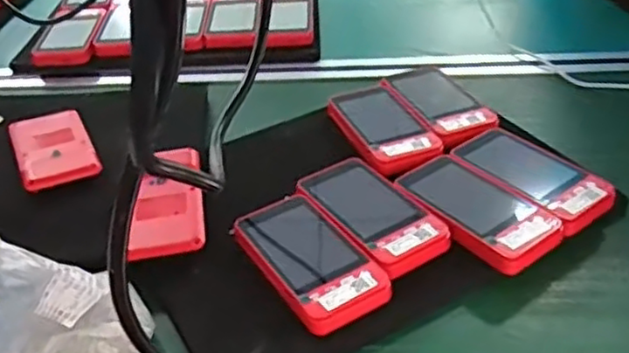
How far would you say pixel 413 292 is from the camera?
459 mm

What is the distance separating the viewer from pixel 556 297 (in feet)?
1.528

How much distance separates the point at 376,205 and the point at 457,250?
67mm

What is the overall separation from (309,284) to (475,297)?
0.114m

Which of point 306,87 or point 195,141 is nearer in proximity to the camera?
point 195,141

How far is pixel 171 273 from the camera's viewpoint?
48.3cm

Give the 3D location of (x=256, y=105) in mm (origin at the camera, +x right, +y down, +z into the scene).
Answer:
(-61, -74, 697)

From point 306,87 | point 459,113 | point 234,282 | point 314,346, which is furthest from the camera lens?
point 306,87

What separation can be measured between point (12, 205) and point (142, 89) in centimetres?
42.4

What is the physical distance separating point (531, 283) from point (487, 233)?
46 millimetres

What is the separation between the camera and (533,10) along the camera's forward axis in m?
1.001

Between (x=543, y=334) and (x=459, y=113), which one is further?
(x=459, y=113)

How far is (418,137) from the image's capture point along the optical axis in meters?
0.573

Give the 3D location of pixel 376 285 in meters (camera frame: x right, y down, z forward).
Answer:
(0.041, 0.071, 0.438)

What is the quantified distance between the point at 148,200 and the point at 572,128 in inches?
15.59

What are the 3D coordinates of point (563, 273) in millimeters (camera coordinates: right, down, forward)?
(179, 69, 487)

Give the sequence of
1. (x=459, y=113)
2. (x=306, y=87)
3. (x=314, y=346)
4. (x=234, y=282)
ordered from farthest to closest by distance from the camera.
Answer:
(x=306, y=87) → (x=459, y=113) → (x=234, y=282) → (x=314, y=346)

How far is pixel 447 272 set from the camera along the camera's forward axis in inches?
18.66

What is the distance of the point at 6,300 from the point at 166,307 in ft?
0.453

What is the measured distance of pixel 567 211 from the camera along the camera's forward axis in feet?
1.605

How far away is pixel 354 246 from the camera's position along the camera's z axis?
0.470 m

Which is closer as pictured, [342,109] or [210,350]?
[210,350]

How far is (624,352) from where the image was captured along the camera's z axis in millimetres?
428
